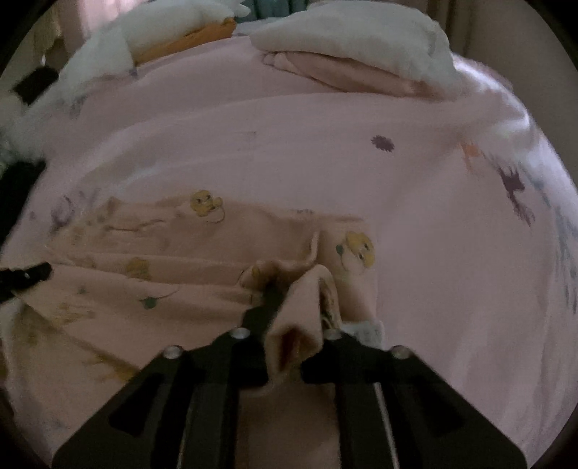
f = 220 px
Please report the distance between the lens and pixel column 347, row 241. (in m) 0.116 m.
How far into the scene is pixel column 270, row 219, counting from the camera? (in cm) 14.3 cm.
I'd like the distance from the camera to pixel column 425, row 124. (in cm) 19.1 cm.
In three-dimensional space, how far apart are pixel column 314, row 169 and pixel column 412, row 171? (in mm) 85 mm.
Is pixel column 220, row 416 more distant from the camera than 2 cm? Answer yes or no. Yes.
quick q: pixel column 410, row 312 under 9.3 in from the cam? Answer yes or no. Yes.
